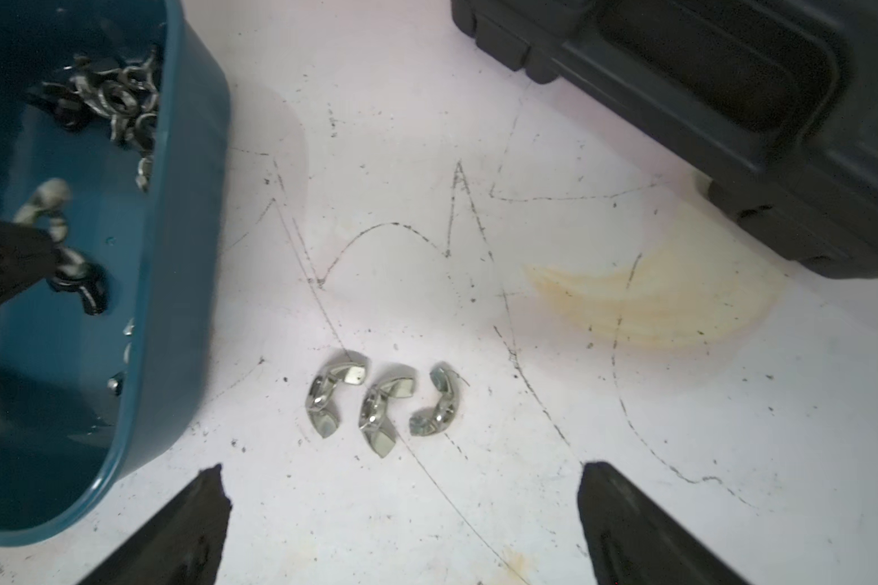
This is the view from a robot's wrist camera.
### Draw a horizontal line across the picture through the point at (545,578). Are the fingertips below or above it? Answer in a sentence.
In the picture, the fingertips are above the point at (545,578).

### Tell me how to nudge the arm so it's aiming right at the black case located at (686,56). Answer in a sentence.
The gripper is lined up with the black case located at (686,56) once it moves 133 mm right and 92 mm up.

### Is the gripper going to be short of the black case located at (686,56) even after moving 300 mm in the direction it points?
No.

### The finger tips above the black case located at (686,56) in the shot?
No.

